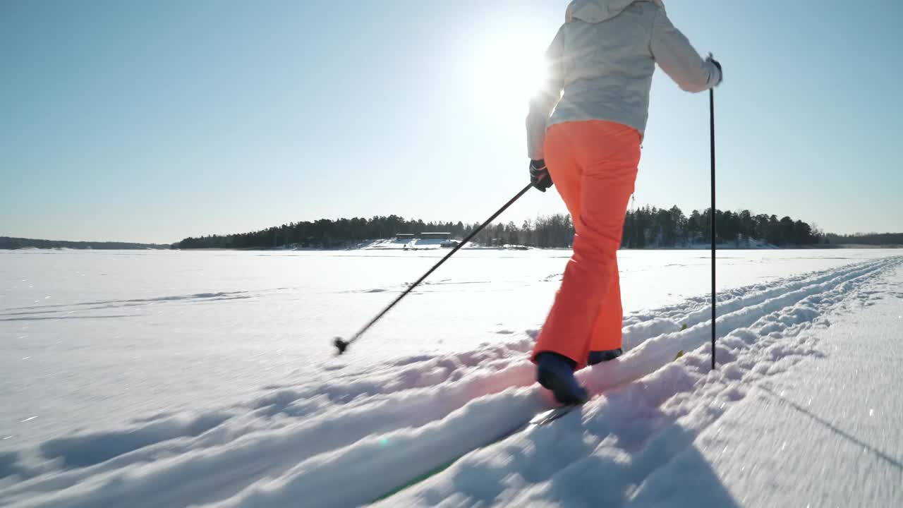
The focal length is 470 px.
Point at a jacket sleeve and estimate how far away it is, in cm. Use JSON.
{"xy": [545, 98], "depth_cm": 193.5}
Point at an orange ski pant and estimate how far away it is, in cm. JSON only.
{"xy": [596, 238], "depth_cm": 168.1}
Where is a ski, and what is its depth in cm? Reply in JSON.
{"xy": [505, 434], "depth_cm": 136.2}
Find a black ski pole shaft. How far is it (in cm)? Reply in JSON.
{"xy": [712, 216], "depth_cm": 212.0}
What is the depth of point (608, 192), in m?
1.686
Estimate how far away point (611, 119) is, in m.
1.692
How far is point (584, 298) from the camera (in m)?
1.612
